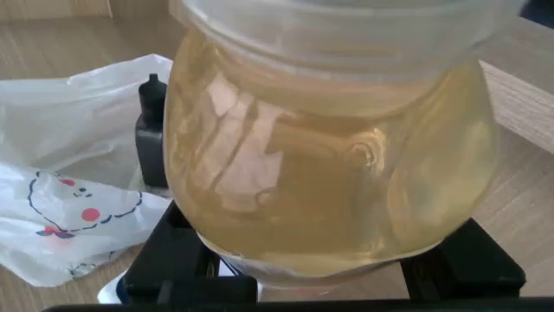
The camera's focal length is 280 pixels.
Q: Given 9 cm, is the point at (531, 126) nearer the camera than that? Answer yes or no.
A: no
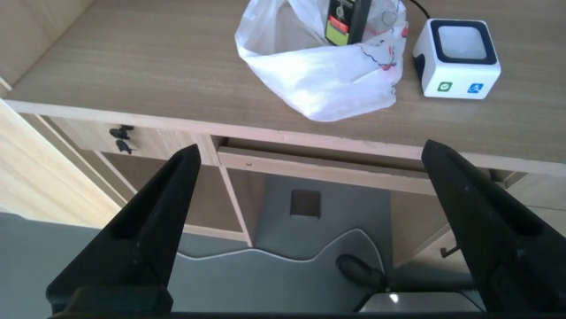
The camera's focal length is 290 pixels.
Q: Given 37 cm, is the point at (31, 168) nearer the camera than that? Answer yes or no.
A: no
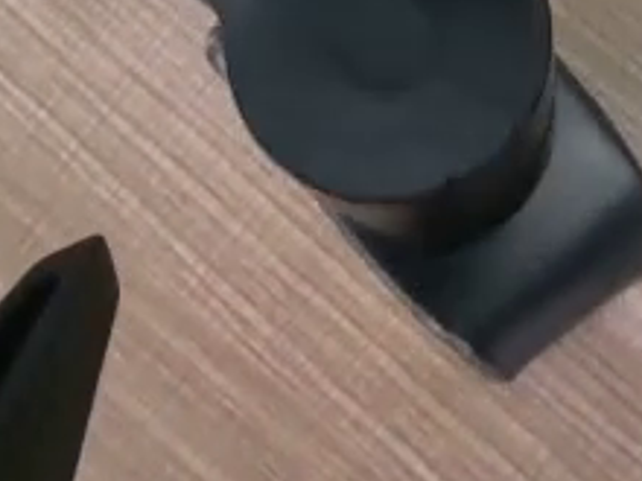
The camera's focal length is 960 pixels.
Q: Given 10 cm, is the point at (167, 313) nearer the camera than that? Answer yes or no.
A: no
